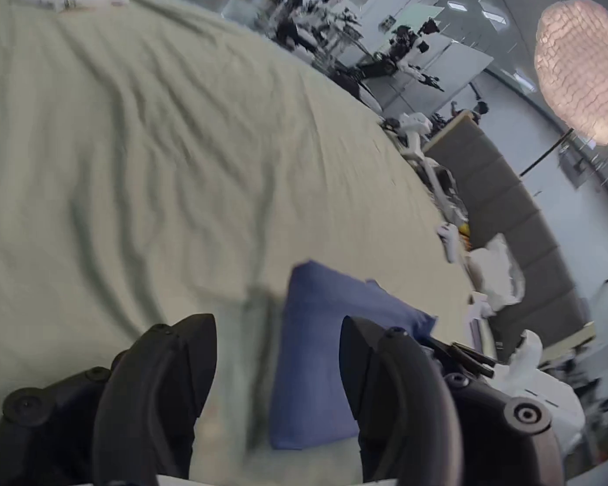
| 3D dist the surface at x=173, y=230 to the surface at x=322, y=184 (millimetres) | 220 |
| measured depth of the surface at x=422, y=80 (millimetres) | 2074 |
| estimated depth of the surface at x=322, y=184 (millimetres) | 330 |
